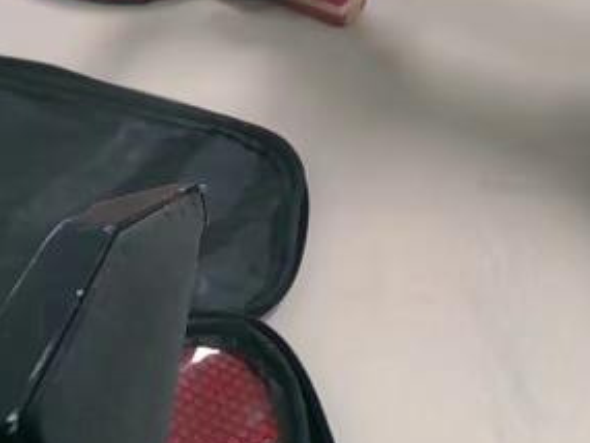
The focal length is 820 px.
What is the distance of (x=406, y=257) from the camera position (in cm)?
32.8

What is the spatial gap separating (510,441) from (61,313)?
0.223 m

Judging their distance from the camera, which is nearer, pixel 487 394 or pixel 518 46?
pixel 487 394

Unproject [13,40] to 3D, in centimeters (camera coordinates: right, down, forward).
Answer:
(-14.6, -9.6, 44.8)

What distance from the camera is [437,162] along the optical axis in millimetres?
375

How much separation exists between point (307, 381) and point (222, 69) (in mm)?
209

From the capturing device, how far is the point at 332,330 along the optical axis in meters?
0.299

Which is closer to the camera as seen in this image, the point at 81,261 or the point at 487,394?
the point at 81,261

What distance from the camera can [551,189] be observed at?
1.178ft

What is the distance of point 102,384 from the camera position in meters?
0.073

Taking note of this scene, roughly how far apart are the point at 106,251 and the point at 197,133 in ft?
0.994

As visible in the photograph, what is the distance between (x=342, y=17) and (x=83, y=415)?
417 millimetres

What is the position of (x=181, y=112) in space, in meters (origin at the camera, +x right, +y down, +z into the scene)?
(-0.051, -0.050, 0.385)

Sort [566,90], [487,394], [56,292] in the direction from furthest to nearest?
[566,90] > [487,394] > [56,292]

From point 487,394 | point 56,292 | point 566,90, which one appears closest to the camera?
point 56,292

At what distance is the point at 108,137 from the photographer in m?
0.371

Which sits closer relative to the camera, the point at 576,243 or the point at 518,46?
the point at 576,243

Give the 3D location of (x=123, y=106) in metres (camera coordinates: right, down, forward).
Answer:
(-0.078, -0.053, 0.388)

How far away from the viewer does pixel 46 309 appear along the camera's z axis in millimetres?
71

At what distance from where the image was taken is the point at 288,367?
27.5 cm

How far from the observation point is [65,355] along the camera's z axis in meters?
0.068

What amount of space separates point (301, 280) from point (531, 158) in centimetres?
13.3

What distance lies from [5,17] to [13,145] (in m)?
0.137
